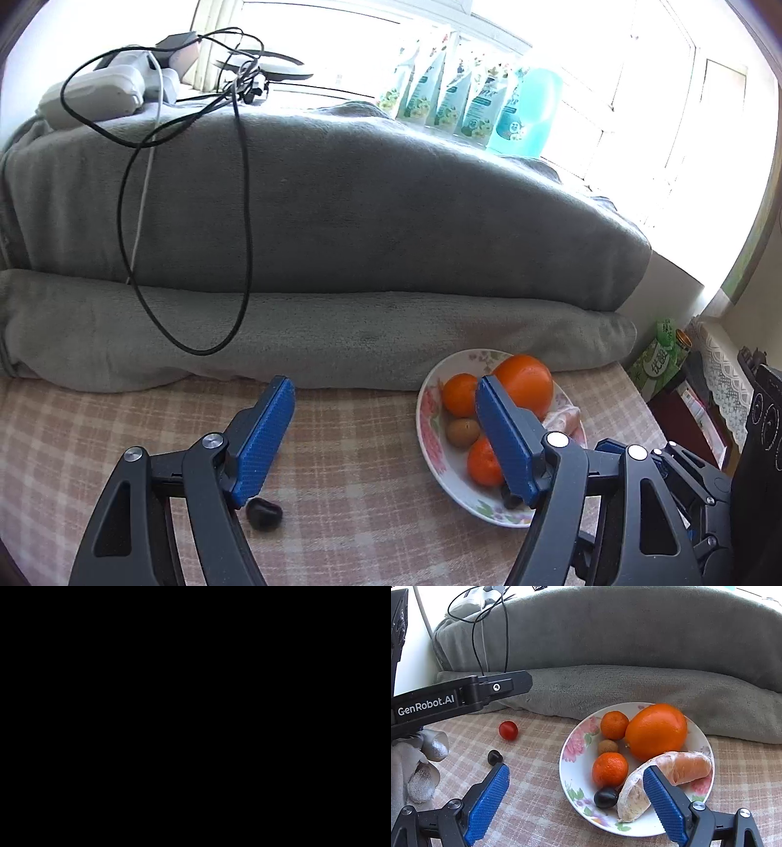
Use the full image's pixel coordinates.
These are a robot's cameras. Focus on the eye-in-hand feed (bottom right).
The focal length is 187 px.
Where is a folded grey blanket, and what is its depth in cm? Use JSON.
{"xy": [634, 646], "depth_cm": 23.6}
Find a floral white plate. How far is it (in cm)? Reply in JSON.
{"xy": [699, 737], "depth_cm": 18.9}
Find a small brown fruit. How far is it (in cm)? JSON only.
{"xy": [608, 747], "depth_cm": 21.7}
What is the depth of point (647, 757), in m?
0.186
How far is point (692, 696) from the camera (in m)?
0.212
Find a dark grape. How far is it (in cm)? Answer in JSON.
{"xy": [494, 757], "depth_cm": 25.2}
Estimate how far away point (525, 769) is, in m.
0.247
